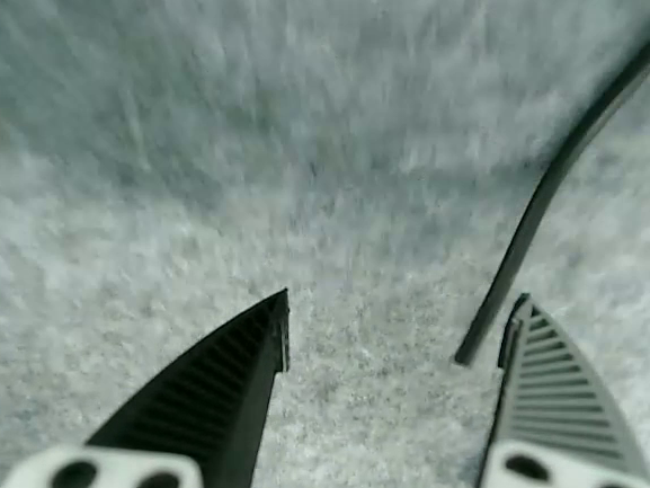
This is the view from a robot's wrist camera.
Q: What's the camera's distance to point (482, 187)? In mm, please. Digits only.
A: 136
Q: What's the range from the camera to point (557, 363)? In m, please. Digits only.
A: 0.098
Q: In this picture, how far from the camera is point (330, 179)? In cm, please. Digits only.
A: 13.4
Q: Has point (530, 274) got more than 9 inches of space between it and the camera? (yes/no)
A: no
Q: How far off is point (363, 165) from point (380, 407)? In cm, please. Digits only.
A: 8.8
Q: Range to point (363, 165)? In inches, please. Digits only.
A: 5.2
